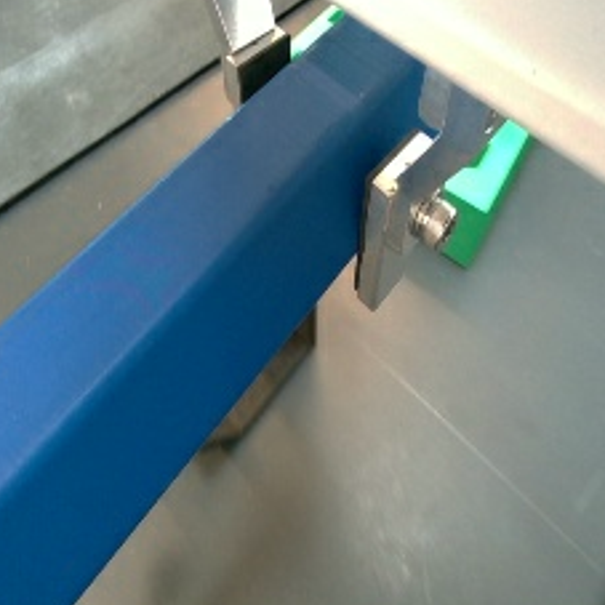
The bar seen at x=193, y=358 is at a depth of 94 millimeters.
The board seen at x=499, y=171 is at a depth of 322 millimeters.
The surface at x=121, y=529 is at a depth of 95 millimeters.
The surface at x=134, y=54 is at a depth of 441 millimeters.
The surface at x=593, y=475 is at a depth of 265 millimeters.
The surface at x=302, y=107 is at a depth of 109 millimeters.
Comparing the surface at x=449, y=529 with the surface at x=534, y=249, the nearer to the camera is the surface at x=449, y=529.
